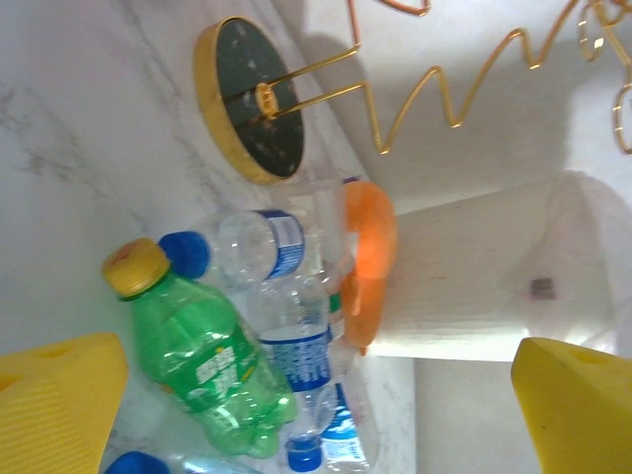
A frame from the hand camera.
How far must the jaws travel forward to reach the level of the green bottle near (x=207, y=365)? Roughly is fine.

8cm

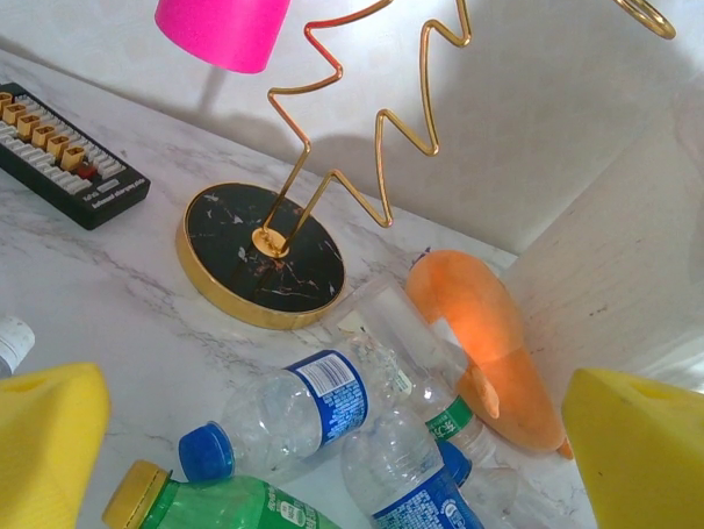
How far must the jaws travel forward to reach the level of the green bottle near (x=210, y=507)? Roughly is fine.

5cm

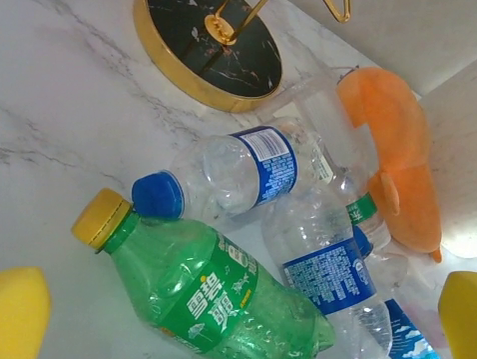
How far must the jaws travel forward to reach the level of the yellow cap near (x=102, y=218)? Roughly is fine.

8cm

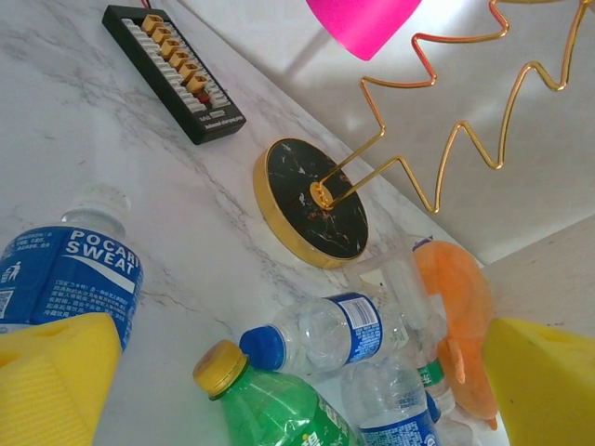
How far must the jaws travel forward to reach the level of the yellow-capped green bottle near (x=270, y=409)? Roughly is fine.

6cm

